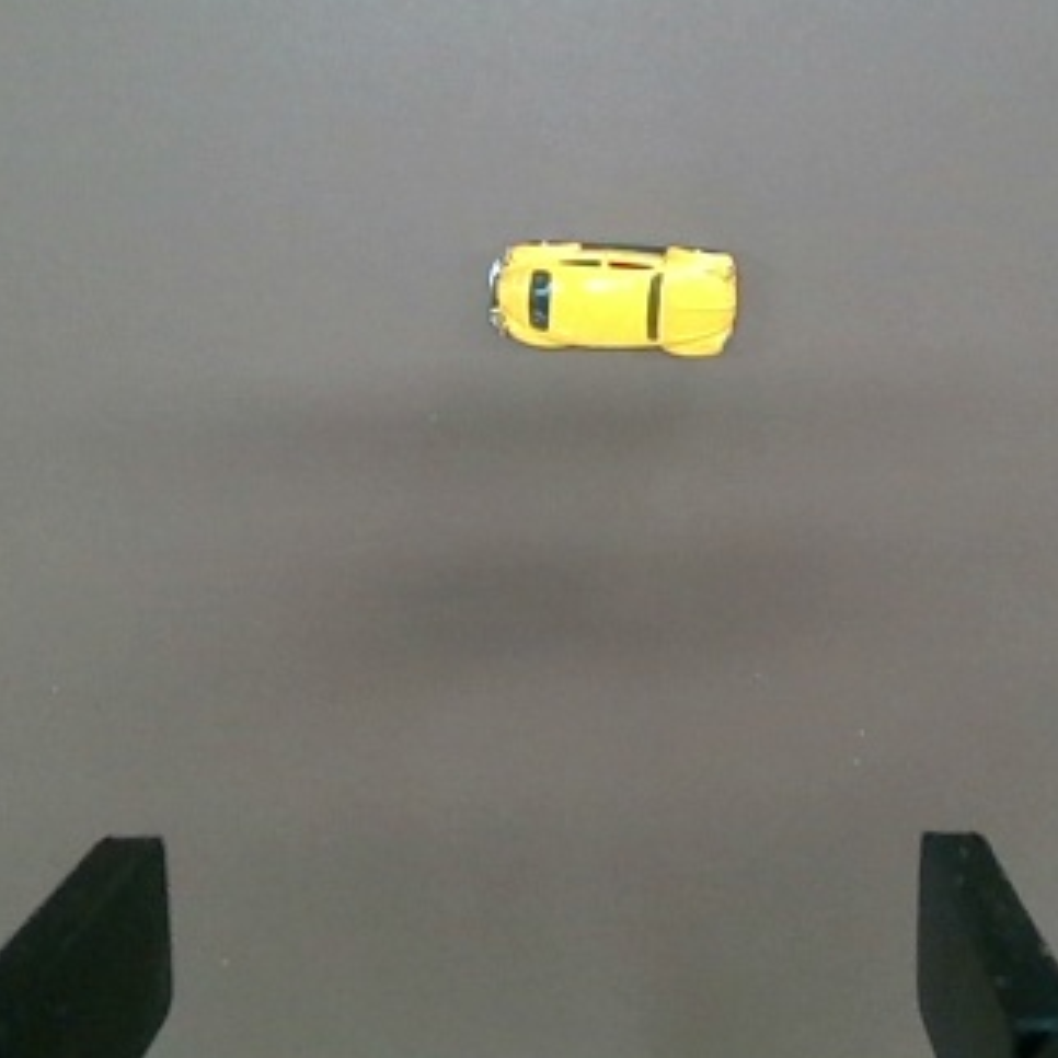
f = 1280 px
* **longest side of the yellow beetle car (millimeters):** 108
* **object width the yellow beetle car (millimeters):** 46
